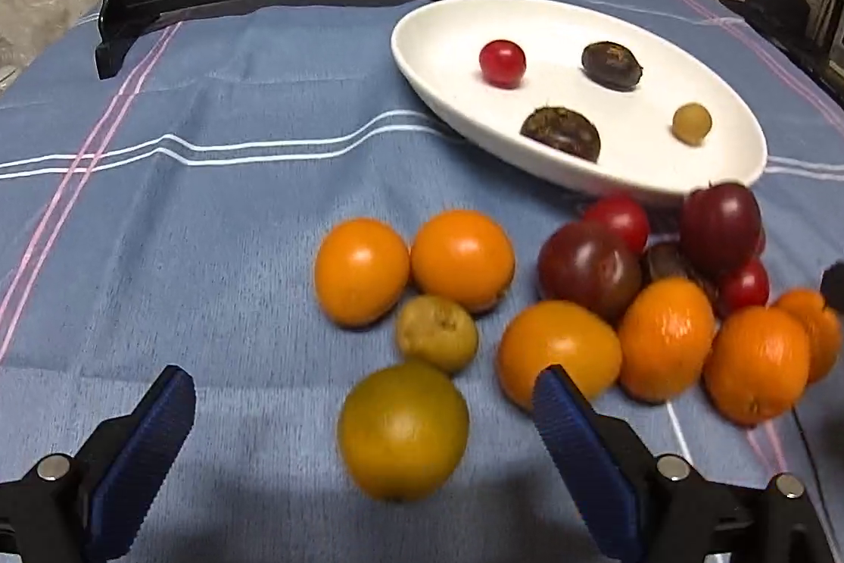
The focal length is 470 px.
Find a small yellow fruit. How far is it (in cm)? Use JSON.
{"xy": [434, 332], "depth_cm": 14.5}
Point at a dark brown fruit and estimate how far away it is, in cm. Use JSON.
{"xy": [565, 130], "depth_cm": 20.4}
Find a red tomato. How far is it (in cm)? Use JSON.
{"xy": [624, 216], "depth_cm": 17.1}
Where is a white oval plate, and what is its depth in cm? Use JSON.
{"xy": [438, 41], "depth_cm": 30.2}
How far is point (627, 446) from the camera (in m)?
0.074
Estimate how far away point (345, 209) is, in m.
0.208
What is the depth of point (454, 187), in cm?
21.5
